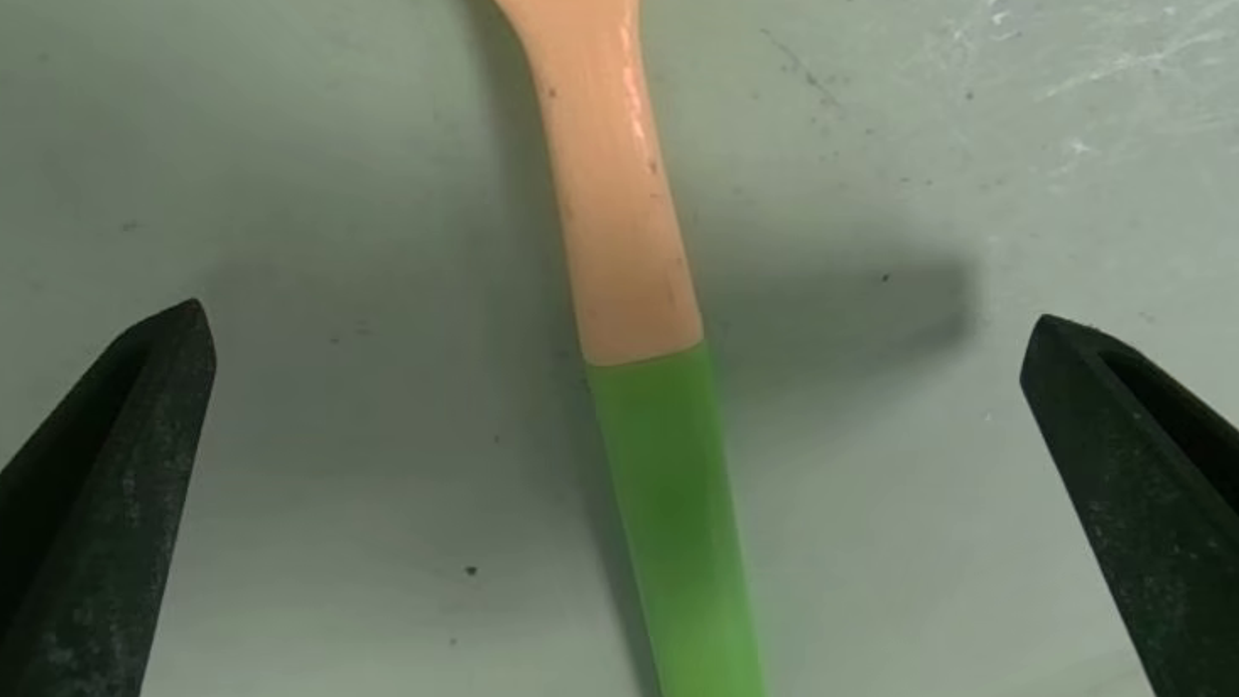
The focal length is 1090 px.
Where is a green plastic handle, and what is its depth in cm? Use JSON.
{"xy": [657, 410], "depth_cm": 12.8}
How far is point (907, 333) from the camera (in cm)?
13.8
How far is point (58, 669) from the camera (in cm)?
8.0
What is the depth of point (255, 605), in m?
0.157
